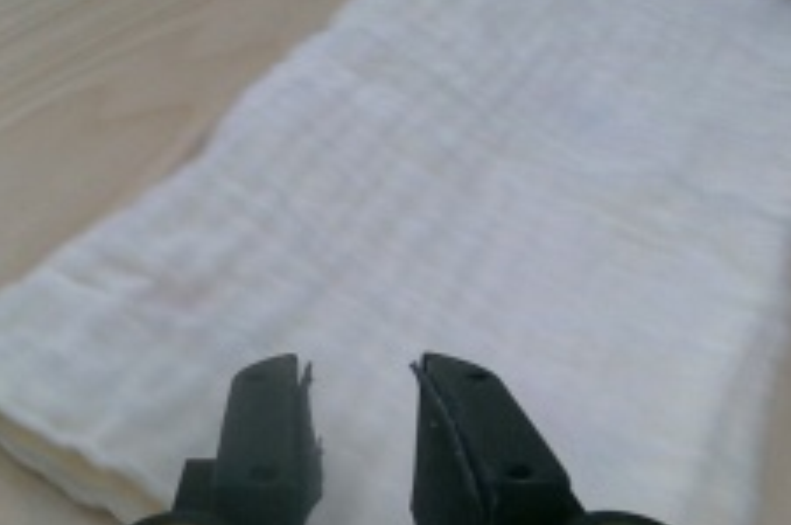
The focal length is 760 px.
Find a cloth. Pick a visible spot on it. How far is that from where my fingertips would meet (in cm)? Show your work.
Where the fingertips would meet: pixel (352, 421), depth ≈ 11.4 cm
Cloth: pixel (505, 187), depth ≈ 20.1 cm
Forward = object depth - fingertip depth = 20.1 - 11.4 = 8.7 cm
Right of the fingertips ≈ 4.8 cm
Down from the fingertips ≈ -5.6 cm
Distance = √(forward² + right² + down²) = √(8.7² + 4.8² + (-5.6)²) = 11.4 cm
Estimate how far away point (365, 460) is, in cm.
15.0
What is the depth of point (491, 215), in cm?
19.4
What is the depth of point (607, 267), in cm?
18.9
